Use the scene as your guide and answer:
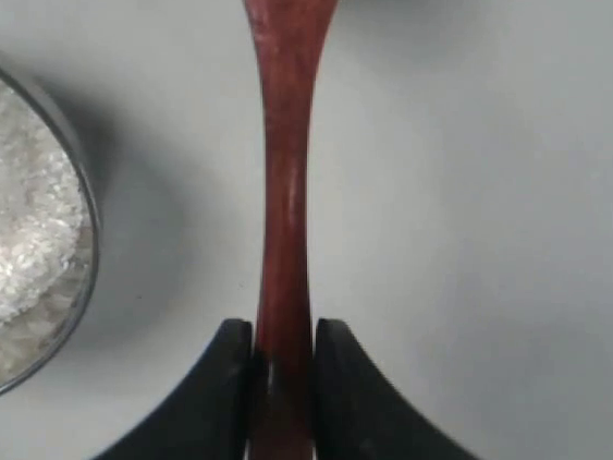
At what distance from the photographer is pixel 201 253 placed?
25.5 cm

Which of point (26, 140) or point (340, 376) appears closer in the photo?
point (340, 376)

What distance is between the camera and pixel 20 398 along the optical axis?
264 millimetres

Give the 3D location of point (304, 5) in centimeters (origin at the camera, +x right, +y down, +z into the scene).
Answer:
(0.0, -3.9, 9.3)

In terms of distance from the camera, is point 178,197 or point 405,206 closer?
point 178,197

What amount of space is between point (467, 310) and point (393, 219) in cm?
8.0

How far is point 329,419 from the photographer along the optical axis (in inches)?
3.62

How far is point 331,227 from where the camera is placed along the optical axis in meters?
0.267

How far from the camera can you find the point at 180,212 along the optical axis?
0.243 metres

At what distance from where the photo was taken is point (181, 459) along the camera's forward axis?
6.7 cm

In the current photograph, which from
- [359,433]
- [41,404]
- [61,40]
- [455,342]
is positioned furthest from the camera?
[455,342]

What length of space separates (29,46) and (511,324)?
0.288 meters

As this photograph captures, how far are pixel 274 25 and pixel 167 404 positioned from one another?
0.065 m

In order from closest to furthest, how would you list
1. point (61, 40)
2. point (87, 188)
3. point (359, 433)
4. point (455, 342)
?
point (359, 433)
point (87, 188)
point (61, 40)
point (455, 342)

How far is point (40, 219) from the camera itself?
0.188 metres

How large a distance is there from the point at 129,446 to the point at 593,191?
0.294 metres

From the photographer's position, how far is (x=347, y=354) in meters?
0.099

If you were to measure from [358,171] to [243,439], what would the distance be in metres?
0.178

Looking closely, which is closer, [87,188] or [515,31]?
[87,188]

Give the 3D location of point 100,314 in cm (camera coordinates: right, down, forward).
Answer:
(-9.8, 4.0, 25.6)

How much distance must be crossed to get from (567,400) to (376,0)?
29.2 centimetres

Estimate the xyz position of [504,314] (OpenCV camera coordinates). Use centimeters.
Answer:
(11.6, 4.9, 32.2)

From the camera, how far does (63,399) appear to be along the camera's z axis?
0.271 m
